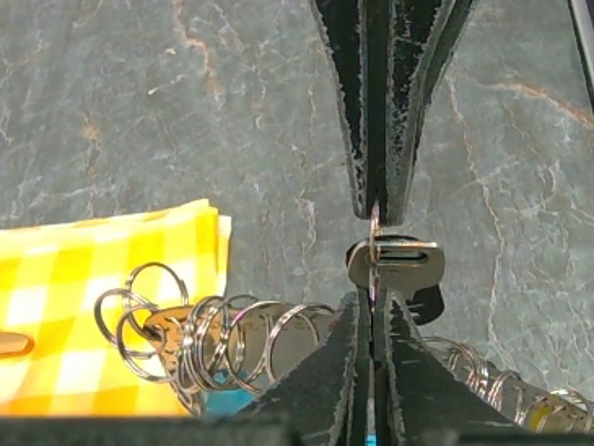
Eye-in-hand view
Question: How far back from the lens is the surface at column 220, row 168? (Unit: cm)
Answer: 44.7

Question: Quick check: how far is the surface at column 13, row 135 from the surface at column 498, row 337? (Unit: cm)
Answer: 41.6

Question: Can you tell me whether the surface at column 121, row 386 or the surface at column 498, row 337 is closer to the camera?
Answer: surface at column 498, row 337

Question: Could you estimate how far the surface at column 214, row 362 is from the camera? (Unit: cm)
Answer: 15.8

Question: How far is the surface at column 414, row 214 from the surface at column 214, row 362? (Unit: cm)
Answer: 23.8

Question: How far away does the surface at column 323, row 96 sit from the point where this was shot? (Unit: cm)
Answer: 45.8

